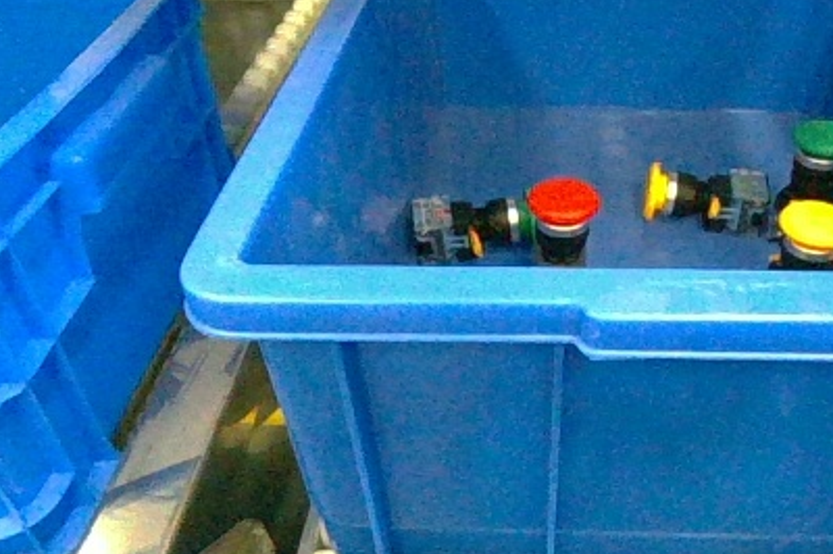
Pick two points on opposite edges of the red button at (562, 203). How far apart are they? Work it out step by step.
True span ≈ 4.2 cm
Edge pixels: (527, 203), (600, 203)
Span in the image = 600 − 527 = 73 px
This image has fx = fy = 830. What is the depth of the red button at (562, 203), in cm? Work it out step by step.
Distance = focal length × true span / span in the image = 830 × 4.2 / 73 = 47.8 cm
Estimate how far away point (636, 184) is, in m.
0.592
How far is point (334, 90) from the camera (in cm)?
33.9
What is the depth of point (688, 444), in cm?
27.8
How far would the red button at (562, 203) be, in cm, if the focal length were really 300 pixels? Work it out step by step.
Distance = focal length × true span / span in the image = 300 × 4.2 / 73 = 17.3 cm
